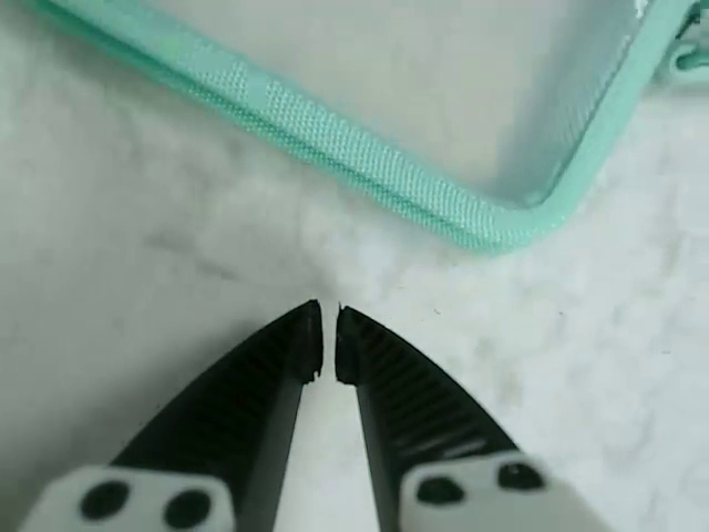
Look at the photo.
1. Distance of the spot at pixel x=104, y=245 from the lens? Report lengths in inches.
Approximately 5.5 in.
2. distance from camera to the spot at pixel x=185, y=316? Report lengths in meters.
About 0.139 m.
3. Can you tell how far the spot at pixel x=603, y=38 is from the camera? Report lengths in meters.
Estimated at 0.159 m.
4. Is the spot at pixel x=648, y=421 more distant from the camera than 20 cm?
No.
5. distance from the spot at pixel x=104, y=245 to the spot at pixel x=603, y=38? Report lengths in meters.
Around 0.163 m.
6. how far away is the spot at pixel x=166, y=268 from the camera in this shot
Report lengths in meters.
I'd estimate 0.140 m.
